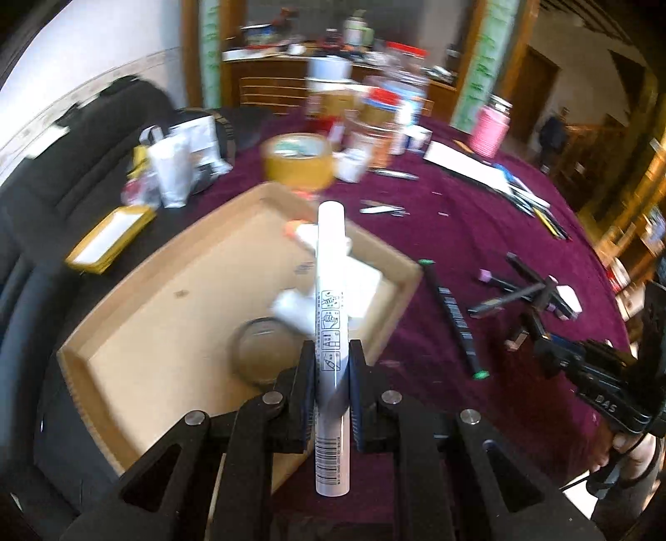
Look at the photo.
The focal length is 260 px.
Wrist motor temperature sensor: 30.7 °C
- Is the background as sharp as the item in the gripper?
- No, it's somewhat blurrier.
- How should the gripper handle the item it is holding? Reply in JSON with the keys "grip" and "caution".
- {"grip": "Keep gentle, even pressure on both sides of the barrel", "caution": "Avoid squeezing hard or tilting it suddenly, as the smooth barrel could slip"}
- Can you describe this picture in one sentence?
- A gripper holds up a white marker in front of a shallow cardboard box and a table with a purple cloth, cluttered with pens, jars and other supplies.
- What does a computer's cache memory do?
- It keeps frequently used data close at hand so the processor can get it faster.
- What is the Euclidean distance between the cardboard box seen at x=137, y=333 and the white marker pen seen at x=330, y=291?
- Estimated: 207 millimeters.
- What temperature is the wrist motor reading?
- 30.7 °C
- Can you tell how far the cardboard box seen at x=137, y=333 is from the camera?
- I'd say 191 millimeters.
